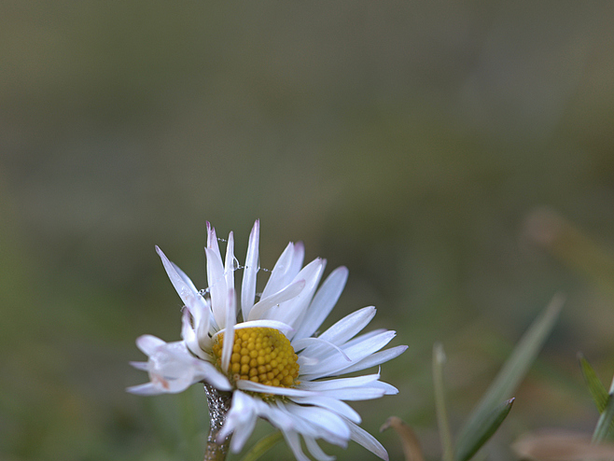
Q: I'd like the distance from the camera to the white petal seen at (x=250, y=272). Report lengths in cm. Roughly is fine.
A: Approximately 8 cm.
